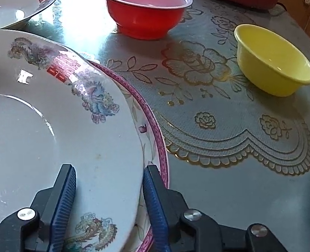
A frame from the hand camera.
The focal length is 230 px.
The surface at (261, 60) — depth? Report lengths in centimetres. Digits only.
21.8
Which is the more faraway one, the surface at (48, 31) or the pink-rimmed plate at pixel (153, 126)?
surface at (48, 31)
Give the 3D distance separating the pink-rimmed plate at pixel (153, 126) and the surface at (261, 60). Report lengths in centimetres. Digits only.
15.1
So which is further, the surface at (134, 237) or the surface at (258, 18)?
surface at (258, 18)
Report the depth value at the surface at (38, 182). Report lengths in centimetres. Digits only.
12.3
the depth at the surface at (58, 48)? Report lengths in centimetres. Digits only.
15.5
